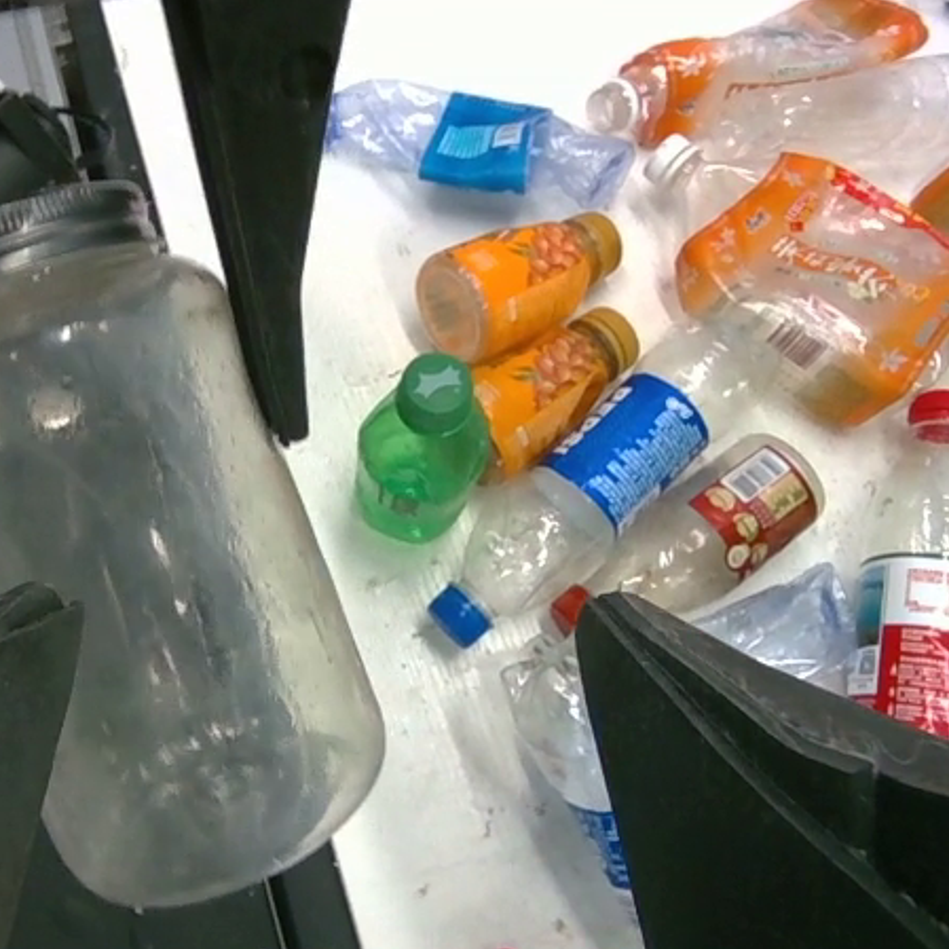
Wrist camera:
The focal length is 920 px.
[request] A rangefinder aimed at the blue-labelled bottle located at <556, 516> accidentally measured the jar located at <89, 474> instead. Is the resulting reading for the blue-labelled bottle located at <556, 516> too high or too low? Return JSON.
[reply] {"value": "too low"}
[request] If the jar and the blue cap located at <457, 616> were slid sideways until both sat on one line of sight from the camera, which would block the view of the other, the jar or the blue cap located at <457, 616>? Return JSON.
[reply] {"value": "the jar"}
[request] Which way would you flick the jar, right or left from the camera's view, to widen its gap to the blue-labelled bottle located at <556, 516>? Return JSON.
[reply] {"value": "left"}
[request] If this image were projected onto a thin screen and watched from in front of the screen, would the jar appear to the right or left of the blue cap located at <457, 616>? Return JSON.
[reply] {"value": "left"}
